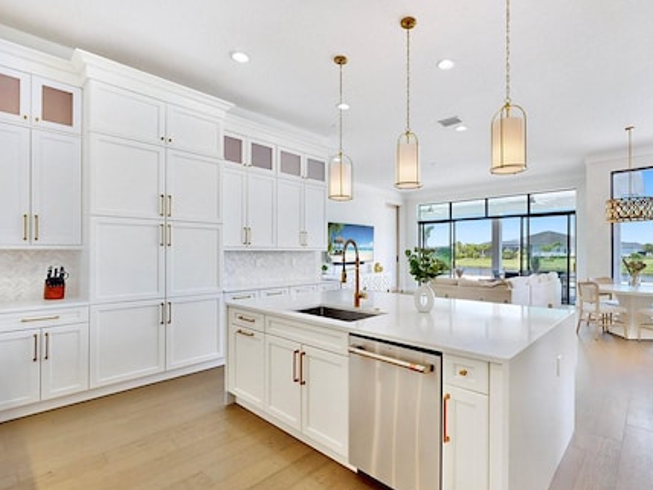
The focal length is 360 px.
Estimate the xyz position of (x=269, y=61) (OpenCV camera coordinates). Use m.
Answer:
(-0.49, -1.70, 3.46)

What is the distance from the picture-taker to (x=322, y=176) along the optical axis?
550 centimetres

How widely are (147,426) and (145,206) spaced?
1935mm

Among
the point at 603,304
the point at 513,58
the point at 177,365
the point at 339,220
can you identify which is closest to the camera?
the point at 513,58

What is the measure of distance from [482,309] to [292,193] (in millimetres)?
3333

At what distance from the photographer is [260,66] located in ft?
11.7

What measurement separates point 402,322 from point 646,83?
12.4ft

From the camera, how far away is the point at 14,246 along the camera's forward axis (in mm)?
3256

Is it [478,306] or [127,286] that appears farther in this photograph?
[127,286]

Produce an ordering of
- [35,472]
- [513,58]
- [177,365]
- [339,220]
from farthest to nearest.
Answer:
[339,220] → [177,365] → [513,58] → [35,472]

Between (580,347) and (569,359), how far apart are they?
9.54 ft

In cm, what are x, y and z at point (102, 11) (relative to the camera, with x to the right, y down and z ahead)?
(-160, -172, 293)

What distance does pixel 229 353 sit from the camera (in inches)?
123

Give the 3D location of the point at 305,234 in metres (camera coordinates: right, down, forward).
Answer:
(-0.24, -0.15, 5.26)

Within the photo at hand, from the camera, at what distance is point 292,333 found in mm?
2466

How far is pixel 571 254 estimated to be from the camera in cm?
714

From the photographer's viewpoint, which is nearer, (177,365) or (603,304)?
(177,365)

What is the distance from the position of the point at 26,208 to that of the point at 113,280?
0.84 metres

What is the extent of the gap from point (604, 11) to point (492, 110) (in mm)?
1883

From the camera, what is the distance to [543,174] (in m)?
7.35

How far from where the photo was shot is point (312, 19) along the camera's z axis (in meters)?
2.76

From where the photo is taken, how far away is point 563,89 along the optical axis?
11.5 feet

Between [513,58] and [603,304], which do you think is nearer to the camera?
[513,58]
